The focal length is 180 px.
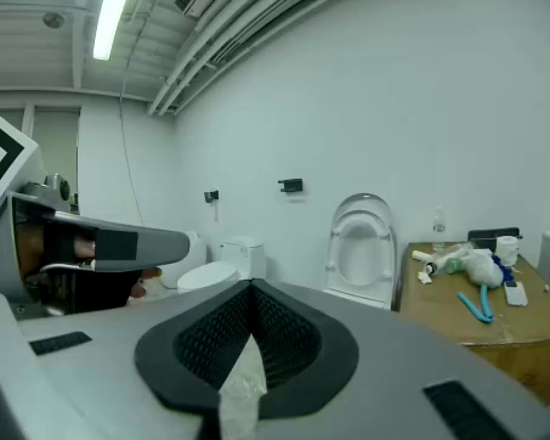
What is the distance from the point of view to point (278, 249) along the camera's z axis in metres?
1.634

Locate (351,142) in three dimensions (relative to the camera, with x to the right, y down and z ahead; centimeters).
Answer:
(51.4, -49.0, 110.4)

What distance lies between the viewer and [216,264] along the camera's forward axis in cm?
149.0

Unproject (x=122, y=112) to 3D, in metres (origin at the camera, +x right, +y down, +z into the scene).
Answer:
(-2.280, -1.546, 1.877)

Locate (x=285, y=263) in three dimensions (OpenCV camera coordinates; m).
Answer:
(0.097, 0.376, 1.609)

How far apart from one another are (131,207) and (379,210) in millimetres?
2842

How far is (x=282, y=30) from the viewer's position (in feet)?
3.800

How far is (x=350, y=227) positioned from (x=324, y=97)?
922 millimetres

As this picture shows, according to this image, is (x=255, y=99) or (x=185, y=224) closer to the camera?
(x=255, y=99)

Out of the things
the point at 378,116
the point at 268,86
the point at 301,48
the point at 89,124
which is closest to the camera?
the point at 378,116

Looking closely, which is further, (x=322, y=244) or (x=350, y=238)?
(x=322, y=244)

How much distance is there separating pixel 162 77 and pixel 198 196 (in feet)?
5.653

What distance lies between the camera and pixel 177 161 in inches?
103.89

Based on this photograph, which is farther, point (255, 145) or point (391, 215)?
point (255, 145)

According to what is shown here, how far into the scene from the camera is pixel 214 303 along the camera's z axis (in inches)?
3.23

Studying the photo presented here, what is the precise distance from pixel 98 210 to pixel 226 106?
2165 millimetres

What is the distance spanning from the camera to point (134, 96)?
1.781 metres

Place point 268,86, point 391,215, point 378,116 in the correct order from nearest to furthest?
point 391,215 → point 378,116 → point 268,86

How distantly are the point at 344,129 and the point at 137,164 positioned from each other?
272.1 cm

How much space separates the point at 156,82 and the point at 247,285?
3063 millimetres

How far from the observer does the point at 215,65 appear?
5.177ft

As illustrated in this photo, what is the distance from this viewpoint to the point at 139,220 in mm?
2229

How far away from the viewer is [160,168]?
244.4cm
